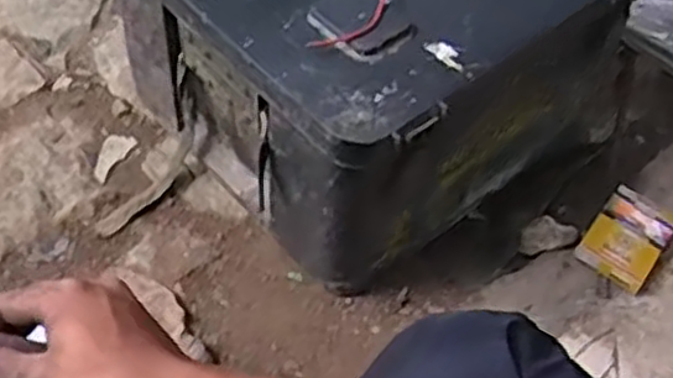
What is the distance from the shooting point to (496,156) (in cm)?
81.8

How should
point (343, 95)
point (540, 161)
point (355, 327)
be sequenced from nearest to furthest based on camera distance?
point (343, 95) → point (355, 327) → point (540, 161)

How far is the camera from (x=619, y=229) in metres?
0.826

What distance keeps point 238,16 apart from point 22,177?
0.312 meters

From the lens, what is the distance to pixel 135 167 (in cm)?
88.6

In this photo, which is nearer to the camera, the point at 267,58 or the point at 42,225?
the point at 267,58

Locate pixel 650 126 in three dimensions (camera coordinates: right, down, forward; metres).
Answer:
(0.352, -0.070, 0.966)

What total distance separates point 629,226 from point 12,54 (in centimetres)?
68.6

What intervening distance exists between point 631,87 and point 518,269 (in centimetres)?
30.6

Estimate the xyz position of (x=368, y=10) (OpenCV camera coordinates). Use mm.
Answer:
(25, -142, 686)

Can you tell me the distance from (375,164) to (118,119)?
0.393 m

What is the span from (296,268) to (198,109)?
0.616 feet

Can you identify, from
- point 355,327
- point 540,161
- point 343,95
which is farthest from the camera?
point 540,161

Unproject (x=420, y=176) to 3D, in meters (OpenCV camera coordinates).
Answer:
(0.069, -0.010, 0.705)

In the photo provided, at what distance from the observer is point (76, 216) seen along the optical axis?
2.750 ft

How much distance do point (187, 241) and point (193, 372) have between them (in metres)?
0.386

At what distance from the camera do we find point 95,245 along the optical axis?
0.823 m

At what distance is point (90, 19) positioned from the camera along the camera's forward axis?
1013 mm

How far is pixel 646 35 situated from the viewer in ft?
3.259

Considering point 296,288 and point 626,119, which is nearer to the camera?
point 296,288

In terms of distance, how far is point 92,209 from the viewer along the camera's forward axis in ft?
2.778

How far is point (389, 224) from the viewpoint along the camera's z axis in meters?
0.740

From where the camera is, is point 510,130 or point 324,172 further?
point 510,130
